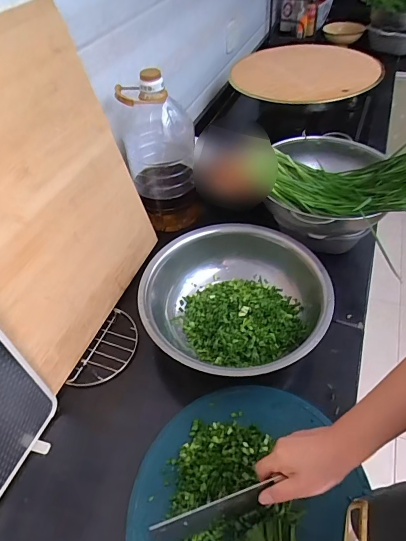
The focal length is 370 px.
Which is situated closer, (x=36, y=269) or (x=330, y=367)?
(x=36, y=269)

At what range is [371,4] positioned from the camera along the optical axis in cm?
156.9

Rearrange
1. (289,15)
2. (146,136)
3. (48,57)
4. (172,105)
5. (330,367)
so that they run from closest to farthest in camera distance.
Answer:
(48,57), (330,367), (172,105), (146,136), (289,15)

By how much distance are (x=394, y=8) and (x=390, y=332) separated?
130.6 cm

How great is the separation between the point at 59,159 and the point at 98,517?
560 millimetres

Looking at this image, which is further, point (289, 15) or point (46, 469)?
point (289, 15)

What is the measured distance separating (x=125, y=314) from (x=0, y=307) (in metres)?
0.27

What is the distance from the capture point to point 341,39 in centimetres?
161.7

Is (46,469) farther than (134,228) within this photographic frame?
No

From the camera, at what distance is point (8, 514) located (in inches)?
21.39

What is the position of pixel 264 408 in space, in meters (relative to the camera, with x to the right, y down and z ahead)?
(0.102, 0.231, 0.622)

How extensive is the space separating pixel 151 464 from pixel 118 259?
396mm

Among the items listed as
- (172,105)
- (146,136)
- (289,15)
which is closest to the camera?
(172,105)

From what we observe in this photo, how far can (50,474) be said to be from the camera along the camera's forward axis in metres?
0.58

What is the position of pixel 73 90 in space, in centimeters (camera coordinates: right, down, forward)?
(-21.6, -30.0, 61.9)

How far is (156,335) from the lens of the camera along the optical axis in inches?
24.18

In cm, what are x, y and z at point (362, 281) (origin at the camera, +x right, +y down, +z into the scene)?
(33.0, 2.2, 76.6)

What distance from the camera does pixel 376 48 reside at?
1.55 metres

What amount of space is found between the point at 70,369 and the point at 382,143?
1.13m

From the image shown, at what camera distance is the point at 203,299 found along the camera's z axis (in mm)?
763

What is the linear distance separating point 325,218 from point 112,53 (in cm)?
53.6

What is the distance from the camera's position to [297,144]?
0.88 metres

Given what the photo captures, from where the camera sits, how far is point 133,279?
817mm
